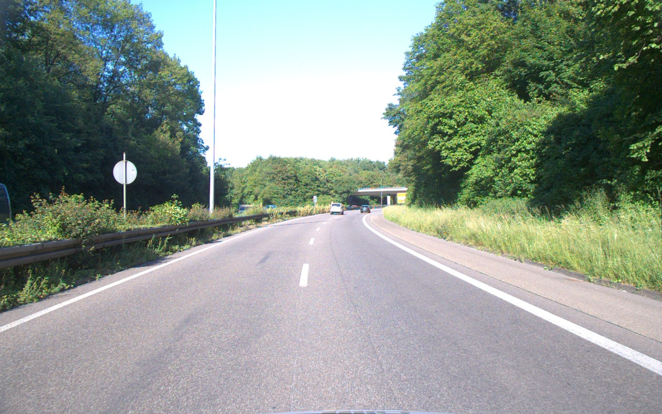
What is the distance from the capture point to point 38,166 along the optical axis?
42434mm

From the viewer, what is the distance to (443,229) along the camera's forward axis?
91.1ft

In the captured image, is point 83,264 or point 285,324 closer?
point 285,324

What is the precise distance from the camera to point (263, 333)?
6.72 meters

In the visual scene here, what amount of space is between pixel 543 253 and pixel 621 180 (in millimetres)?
5310

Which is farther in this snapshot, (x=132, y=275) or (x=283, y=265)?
(x=283, y=265)

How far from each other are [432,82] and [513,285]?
3501cm

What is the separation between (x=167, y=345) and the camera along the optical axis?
608 cm

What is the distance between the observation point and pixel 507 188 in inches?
1152

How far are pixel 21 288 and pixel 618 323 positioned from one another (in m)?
9.02

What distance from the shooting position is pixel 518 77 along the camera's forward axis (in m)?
36.0

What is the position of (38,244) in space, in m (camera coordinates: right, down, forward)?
(-5.15, 0.68, 9.61)

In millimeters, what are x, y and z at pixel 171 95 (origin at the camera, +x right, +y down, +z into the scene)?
(-22111, -13839, 74690)

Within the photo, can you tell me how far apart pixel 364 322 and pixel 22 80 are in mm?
40684

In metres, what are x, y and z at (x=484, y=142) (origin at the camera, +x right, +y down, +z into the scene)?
(9.14, -3.57, 34.30)

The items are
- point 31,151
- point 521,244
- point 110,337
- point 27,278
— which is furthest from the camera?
point 31,151

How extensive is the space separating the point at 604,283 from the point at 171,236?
13.4m

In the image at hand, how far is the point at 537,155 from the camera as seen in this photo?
26425 millimetres

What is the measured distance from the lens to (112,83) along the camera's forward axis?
230 feet

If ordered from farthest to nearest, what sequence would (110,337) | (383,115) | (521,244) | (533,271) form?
(383,115), (521,244), (533,271), (110,337)

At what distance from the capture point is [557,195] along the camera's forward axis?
23.9 metres

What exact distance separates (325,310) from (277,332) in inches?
64.5

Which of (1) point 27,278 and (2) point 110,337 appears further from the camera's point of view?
(1) point 27,278
